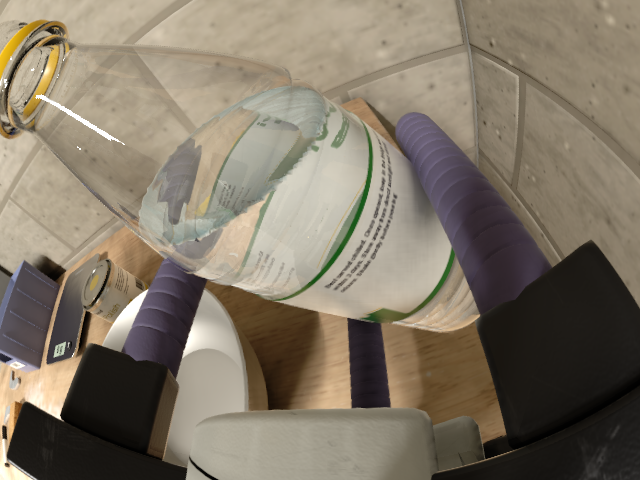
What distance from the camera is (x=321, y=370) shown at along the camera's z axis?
206 mm

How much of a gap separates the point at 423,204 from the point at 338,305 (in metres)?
0.038

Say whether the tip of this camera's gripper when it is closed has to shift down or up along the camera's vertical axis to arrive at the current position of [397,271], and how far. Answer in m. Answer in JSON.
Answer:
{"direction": "down", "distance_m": 0.028}

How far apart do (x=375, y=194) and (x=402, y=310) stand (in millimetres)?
45

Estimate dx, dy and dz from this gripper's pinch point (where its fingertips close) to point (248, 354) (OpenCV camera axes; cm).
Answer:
(-5.1, 9.2, 3.2)

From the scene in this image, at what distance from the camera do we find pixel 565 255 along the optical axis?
1.074ft

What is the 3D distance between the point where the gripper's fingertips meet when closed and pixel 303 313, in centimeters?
13.1

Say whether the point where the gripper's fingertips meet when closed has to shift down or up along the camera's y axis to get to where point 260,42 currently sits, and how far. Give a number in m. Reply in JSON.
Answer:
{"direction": "up", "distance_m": 0.241}

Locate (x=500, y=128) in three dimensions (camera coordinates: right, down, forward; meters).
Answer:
(0.295, -0.182, 0.390)

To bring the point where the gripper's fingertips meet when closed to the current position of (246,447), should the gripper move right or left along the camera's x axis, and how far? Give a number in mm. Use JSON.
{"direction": "left", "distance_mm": 16}

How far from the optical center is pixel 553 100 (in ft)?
0.771

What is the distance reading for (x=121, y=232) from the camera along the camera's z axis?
49.1 cm

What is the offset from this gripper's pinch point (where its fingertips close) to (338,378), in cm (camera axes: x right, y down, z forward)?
(0.8, 12.1, 5.8)

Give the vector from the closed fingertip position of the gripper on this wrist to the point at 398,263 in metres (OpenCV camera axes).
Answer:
(0.016, 0.026, -0.064)

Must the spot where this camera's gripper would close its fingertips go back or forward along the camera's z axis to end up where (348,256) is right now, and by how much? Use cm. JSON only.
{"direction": "back", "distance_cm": 7.3}

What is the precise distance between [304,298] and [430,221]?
43 millimetres

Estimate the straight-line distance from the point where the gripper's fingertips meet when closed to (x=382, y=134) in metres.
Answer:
0.229

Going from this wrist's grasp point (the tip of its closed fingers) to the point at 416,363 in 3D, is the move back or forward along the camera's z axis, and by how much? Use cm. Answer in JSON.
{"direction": "forward", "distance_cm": 4.2}

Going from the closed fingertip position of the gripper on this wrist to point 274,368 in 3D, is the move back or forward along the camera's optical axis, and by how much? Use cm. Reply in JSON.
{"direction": "forward", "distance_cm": 8.2}

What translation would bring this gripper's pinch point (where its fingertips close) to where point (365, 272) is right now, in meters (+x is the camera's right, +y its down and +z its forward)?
(0.006, 0.027, -0.068)
